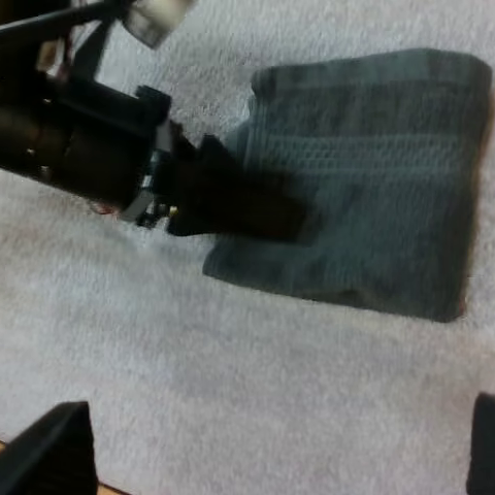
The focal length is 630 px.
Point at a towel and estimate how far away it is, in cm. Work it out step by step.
Location: (372, 138)
Edge pixels: (330, 303), (371, 55)
Span in the image = sqrt((371 - 330)^2 + (303 - 55)^2) = 251 px
Actual span: about 15.7 cm
Distance from the camera = focal length * actual span / span in the image = 630 * 15.7 / 251 = 39.4 cm
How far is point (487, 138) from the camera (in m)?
0.353
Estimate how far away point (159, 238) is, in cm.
44.7
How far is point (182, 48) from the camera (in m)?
0.473
